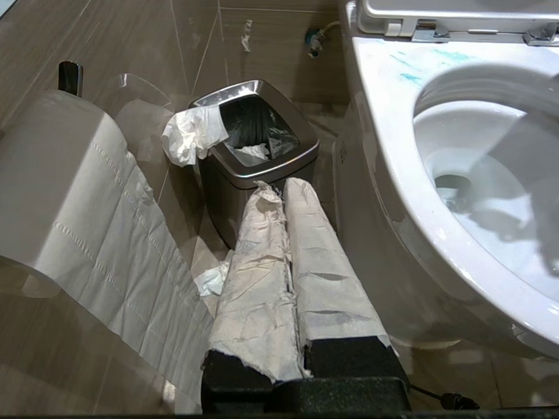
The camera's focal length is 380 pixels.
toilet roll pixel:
(29, 192)
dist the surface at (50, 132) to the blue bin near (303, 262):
not in the image
